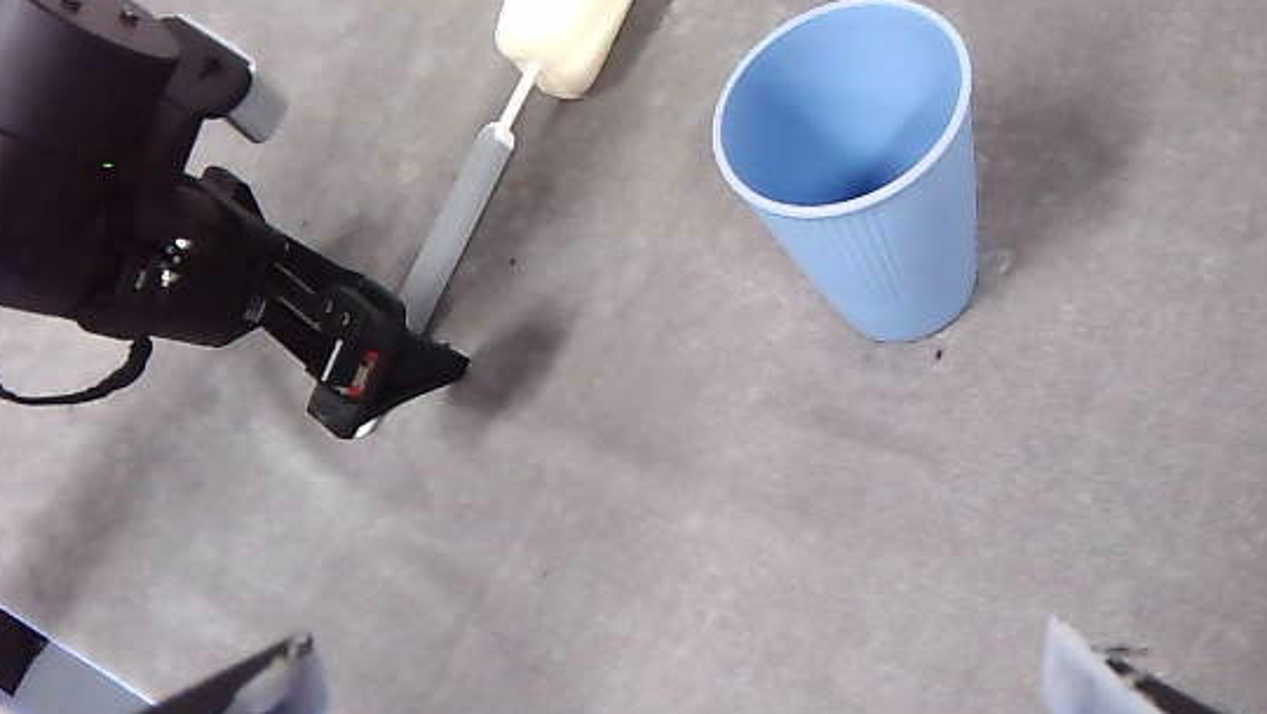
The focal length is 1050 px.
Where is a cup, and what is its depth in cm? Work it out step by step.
Pixel: (843, 116)
Opposite edges: (844, 1), (844, 315)
Size in the image = 315 − 1 = 314 px
Actual size ≈ 10.7 cm
Distance from the camera = focal length × actual size ÷ size in the image = 1050 × 10.7 ÷ 314 = 35.8 cm
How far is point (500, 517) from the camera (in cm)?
45.2
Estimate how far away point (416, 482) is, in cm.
47.6
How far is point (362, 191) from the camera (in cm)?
56.3
